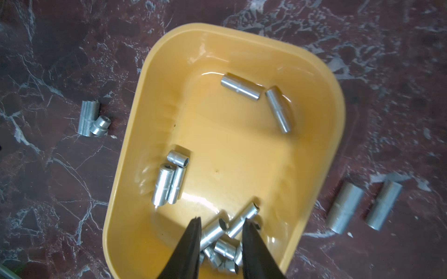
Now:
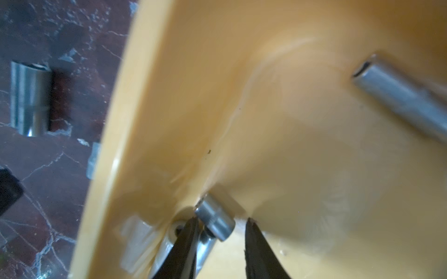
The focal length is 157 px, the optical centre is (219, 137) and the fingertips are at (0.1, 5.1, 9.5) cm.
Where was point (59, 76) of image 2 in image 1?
[103, 105]
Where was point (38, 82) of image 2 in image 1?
[93, 109]
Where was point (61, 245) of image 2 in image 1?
[96, 209]
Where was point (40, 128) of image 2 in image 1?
[91, 132]
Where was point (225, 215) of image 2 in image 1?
[181, 154]
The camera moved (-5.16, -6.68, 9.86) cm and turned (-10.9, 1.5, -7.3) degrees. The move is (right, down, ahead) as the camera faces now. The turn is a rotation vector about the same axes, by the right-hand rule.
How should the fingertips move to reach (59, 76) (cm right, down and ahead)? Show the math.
Same point in image 1: (103, 105)
Lens distortion: small
With the camera's turn undone = (103, 105) rotated by (10.9, -1.5, 7.3) degrees = (95, 55)
Shift in x = 95 - 59 = 36 px
Pixels from centre = 95 - 219 = -124 px
Depth = (focal length × move right - pixels from centre × move ahead) / shift = (157 × (-5.16) - (-124) × 9.86) / 36 = (-810.12 - (-1222.64)) / 36 = 412.52 / 36 = 11.5 cm
Right of the camera ≈ -11.8 cm
Down from the camera ≈ -4.1 cm
Offset = (right, down, depth) - fingertips = (-11.8, -4.1, 11.5) - (0.1, 5.1, 9.5) = (-11.9, -9.2, 2.0) cm
Between the fingers? no
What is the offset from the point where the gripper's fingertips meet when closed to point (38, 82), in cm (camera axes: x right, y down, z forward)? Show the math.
Same point in image 1: (93, 109)
Lens distortion: small
With the camera's turn undone = (93, 109) rotated by (10.9, -1.5, 7.3) degrees = (84, 58)
Shift in x = 84 - 38 = 46 px
Pixels from centre = 84 - 219 = -135 px
Depth = (focal length × move right - pixels from centre × move ahead) / shift = (157 × (-5.16) - (-135) × 9.86) / 46 = (-810.12 - (-1331.1)) / 46 = 520.98 / 46 = 11.3 cm
Right of the camera ≈ -13.1 cm
Down from the camera ≈ -3.7 cm
Offset = (right, down, depth) - fingertips = (-13.1, -3.7, 11.3) - (0.1, 5.1, 9.5) = (-13.2, -8.8, 1.8) cm
Between the fingers? no
